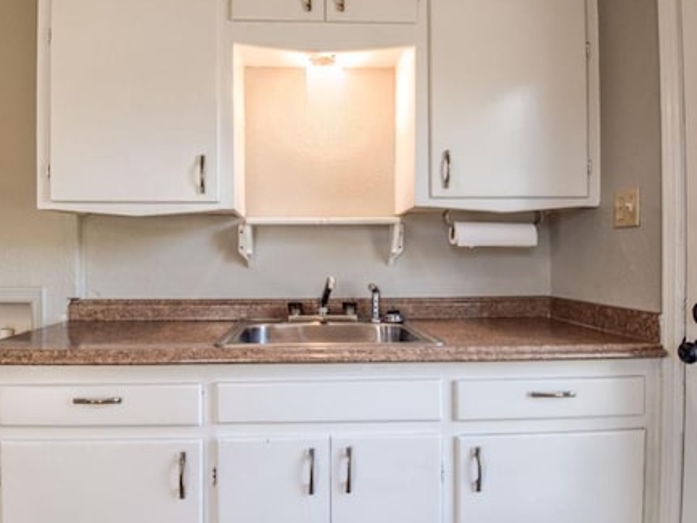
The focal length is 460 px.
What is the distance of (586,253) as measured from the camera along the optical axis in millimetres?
1691

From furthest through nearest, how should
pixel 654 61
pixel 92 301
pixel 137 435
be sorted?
pixel 92 301
pixel 654 61
pixel 137 435

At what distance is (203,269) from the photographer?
5.73ft

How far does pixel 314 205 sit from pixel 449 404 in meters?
0.92

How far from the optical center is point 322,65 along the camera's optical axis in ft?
5.52

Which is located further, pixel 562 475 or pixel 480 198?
pixel 480 198

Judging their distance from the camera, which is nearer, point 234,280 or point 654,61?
point 654,61

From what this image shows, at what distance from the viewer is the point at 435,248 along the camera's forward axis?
1866 millimetres

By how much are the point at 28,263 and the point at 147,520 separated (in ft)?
3.48

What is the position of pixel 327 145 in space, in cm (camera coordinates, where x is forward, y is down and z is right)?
(182, -45, -9)

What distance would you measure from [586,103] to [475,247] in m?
0.59

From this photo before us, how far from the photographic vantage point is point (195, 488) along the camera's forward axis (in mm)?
1178

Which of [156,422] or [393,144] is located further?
[393,144]

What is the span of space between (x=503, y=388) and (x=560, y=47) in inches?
43.1

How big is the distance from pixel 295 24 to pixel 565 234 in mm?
1220

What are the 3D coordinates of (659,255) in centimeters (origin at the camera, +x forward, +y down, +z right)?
(138, -2, 86)

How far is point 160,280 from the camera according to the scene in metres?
1.72

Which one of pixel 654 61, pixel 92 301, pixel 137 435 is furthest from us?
pixel 92 301

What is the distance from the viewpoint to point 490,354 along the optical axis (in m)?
1.27

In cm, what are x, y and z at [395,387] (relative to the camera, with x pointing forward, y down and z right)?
(124, 34, 12)

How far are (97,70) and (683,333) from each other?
1846 mm

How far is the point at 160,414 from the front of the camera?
117 cm

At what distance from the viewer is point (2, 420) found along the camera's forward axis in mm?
1131
